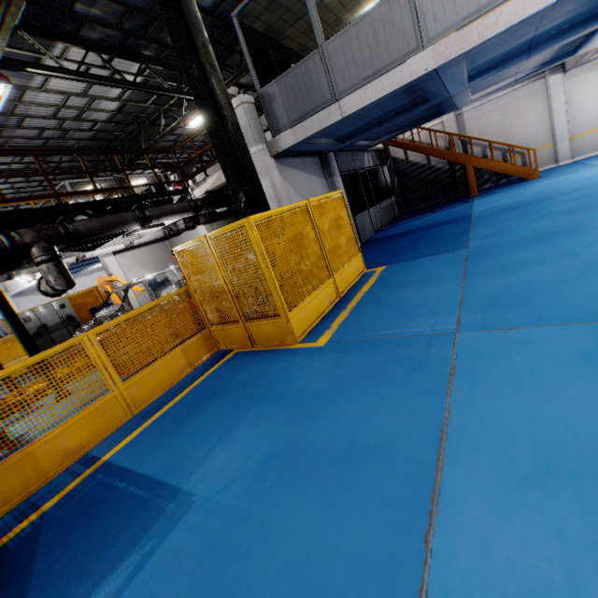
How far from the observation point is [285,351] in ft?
16.5

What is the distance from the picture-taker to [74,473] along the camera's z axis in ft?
12.4

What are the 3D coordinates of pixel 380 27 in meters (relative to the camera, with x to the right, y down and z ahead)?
(1.71, -5.69, 6.27)

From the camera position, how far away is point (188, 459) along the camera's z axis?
3.26 m

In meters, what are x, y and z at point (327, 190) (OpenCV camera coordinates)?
(1.11, -4.24, 11.65)

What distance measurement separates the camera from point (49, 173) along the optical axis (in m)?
7.24

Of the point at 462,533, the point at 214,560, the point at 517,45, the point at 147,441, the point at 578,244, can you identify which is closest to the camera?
the point at 462,533

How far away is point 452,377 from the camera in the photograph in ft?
9.91

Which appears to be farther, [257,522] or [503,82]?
[503,82]

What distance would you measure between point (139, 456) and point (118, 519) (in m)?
0.90

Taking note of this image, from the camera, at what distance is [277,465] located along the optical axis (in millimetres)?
2732

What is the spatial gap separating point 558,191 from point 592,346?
922 centimetres

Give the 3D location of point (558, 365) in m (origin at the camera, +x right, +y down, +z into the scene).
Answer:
(2.33, 0.60, 2.69)

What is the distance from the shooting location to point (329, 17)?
355 inches

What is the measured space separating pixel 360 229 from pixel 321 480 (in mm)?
11455

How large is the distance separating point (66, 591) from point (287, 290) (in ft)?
13.4

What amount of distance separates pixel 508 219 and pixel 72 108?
1661 centimetres

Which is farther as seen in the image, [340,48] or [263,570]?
[340,48]

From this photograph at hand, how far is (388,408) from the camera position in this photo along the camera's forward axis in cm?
293

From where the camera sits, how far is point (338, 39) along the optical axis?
6703mm

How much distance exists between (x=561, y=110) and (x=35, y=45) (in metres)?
20.0

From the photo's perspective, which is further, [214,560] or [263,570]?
[214,560]

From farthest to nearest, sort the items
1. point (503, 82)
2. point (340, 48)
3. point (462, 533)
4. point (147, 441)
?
point (503, 82) > point (340, 48) > point (147, 441) > point (462, 533)
